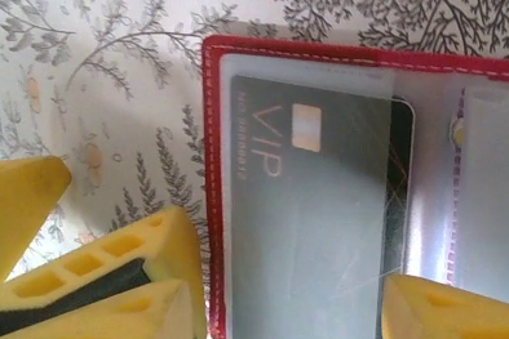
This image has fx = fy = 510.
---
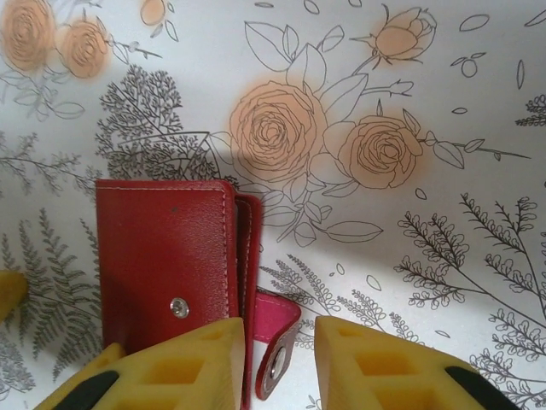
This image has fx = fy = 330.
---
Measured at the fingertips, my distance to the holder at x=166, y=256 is 62 mm.
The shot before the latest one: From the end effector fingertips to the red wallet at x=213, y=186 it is 75 mm.
